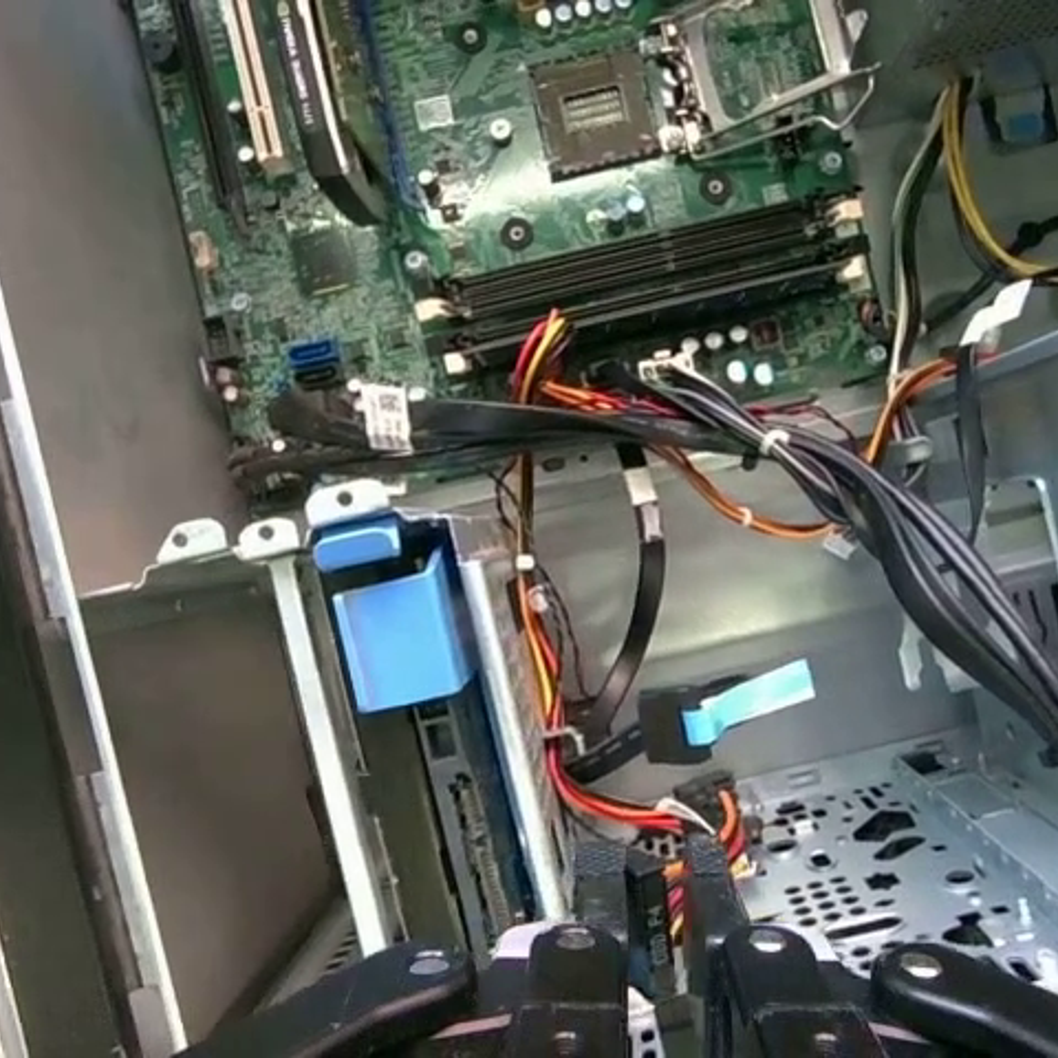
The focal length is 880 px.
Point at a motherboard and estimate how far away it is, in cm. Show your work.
Pixel: (411, 177)
Opposite edges: (185, 224), (850, 163)
Size in the image = sqrt((850 - 185)^2 + (224 - 163)^2) = 668 px
Physical size: about 24.6 cm
Depth = focal length * physical size / size in the image = 880 * 24.6 / 668 = 32.4 cm
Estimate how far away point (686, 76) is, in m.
0.31
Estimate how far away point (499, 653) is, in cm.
19.5
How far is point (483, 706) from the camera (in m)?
0.20
